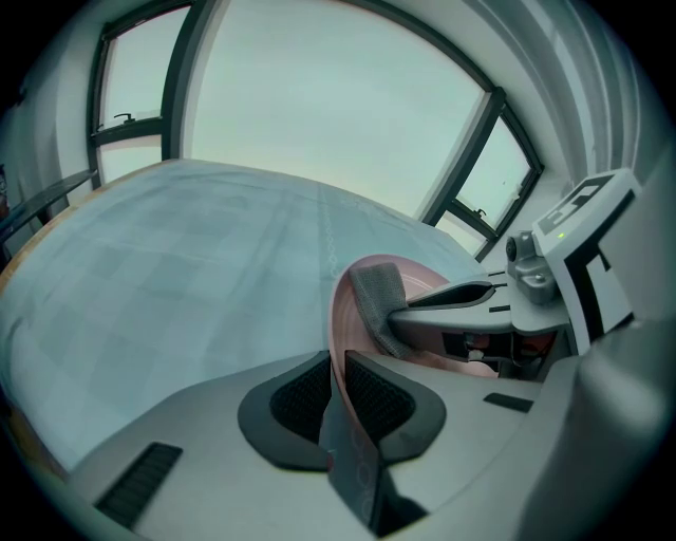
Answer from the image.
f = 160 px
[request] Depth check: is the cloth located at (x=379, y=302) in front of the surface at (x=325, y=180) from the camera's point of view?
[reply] Yes.
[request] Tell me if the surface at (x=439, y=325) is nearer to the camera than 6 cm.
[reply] No.
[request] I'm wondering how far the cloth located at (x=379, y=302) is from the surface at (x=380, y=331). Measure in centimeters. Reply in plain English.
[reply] Roughly 2.8 cm.
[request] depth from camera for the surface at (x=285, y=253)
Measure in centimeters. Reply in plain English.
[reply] About 19.6 cm from the camera.
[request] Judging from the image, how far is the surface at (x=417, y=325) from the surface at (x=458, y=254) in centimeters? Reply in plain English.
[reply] Straight line: 59.7 cm.
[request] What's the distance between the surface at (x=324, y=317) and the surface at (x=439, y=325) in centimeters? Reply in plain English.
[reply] Approximately 9.8 cm.
